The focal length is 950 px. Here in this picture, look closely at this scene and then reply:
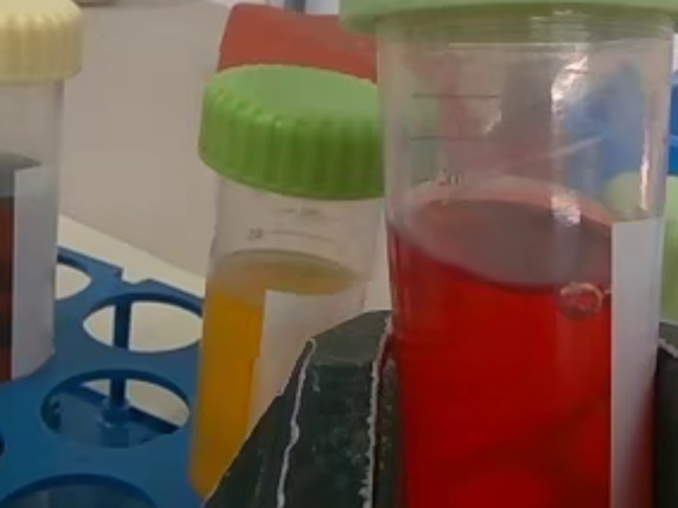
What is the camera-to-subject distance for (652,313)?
0.082m

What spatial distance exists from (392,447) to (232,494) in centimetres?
1.3

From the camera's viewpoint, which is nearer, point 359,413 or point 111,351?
point 359,413

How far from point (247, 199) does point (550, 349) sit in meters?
0.079

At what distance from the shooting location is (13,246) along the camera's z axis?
0.634 feet

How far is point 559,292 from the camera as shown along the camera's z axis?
3.03 inches

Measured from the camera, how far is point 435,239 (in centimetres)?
8.1

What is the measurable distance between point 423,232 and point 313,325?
79 millimetres

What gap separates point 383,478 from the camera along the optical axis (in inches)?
2.73

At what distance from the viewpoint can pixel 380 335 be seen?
89mm

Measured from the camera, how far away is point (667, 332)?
8.8 centimetres

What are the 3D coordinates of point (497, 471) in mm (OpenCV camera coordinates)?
(14, 19, 80)

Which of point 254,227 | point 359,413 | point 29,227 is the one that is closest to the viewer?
point 359,413

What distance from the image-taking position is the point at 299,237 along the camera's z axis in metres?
0.151

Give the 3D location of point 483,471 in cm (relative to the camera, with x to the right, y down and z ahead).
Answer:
(1.2, 1.9, 8.1)

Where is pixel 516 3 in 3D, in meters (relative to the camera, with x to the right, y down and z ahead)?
(0.013, -0.019, 0.070)

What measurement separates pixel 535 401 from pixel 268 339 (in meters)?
0.085

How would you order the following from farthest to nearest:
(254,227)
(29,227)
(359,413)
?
1. (29,227)
2. (254,227)
3. (359,413)

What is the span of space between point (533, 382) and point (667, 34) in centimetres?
3.1

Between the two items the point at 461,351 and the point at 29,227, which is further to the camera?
the point at 29,227

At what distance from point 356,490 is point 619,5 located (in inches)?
1.60

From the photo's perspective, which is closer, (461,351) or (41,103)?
(461,351)

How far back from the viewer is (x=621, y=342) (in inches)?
3.10
